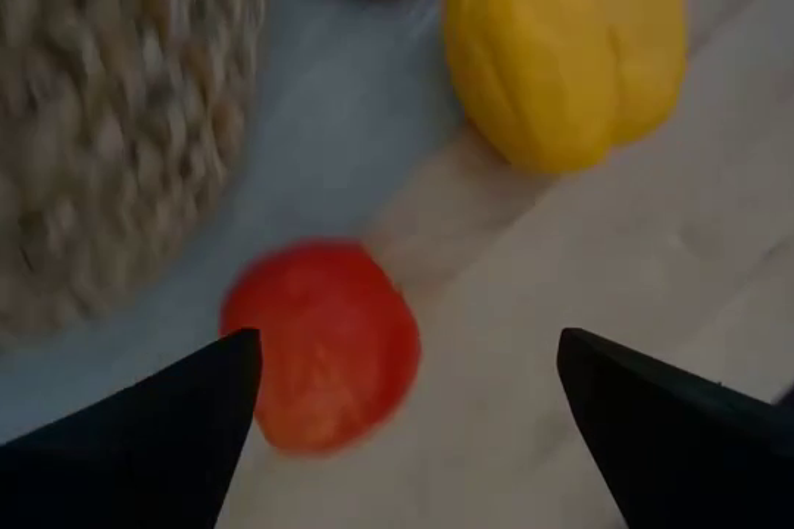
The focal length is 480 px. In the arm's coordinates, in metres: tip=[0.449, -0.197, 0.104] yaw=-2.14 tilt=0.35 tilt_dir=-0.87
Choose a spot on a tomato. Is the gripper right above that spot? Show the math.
Tomato: pixel (322, 346)
Going straight down, the gripper lands at: (389, 325)
Offset right in the picture: about -0.021 m
Offset up in the picture: about -0.005 m
Picture right, in the arm's axes = (cos(yaw), sin(yaw)) = (cos(-2.14), sin(-2.14)) = (-0.539, -0.842)
Picture up, in the arm's axes = (-sin(yaw), cos(yaw)) = (0.842, -0.539)
Move = offset right * picture right + offset up * picture up = -0.021 * (-0.539, -0.842) + (-0.005) * (0.842, -0.539) = (0.007, 0.020) m
Target = tip + move = (0.449, -0.197) + (0.007, 0.020) = (0.456, -0.177) m
Distance to move = sqrt(0.007^2 + 0.020^2) = 0.021 m
Lined up (within 0.02 m)? 0.021 >= 0.02, so no
